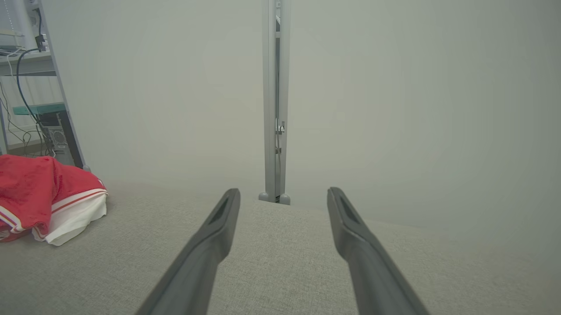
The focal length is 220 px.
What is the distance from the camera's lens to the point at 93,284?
249 millimetres

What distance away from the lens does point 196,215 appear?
0.399 m

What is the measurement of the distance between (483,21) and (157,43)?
90.2 centimetres

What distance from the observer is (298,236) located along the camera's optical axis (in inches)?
13.75

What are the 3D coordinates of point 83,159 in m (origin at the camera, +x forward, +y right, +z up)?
(1.004, -0.938, 0.069)

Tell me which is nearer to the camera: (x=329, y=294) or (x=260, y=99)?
(x=329, y=294)

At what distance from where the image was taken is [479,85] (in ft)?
1.613

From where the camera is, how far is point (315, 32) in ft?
1.885

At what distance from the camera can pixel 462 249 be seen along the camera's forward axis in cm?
34.1

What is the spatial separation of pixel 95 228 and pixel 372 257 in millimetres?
445

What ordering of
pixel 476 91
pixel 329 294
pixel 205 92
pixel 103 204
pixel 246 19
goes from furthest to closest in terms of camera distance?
1. pixel 205 92
2. pixel 246 19
3. pixel 476 91
4. pixel 103 204
5. pixel 329 294

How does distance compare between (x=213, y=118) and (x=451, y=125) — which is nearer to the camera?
(x=451, y=125)

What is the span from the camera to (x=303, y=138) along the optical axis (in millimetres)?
681

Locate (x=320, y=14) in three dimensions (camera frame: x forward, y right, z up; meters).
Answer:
(0.557, 0.104, 0.421)

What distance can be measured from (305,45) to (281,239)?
0.531 m

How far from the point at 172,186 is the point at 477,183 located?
1030 millimetres

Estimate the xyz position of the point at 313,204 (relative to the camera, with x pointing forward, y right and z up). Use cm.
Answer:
(74.1, 11.4, -10.2)

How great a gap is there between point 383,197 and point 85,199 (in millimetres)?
719

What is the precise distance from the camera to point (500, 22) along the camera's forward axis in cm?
44.2

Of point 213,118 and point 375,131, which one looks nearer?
point 375,131

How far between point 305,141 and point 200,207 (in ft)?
1.267

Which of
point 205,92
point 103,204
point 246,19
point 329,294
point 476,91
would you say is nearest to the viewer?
point 329,294

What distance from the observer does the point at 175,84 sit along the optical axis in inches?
29.01
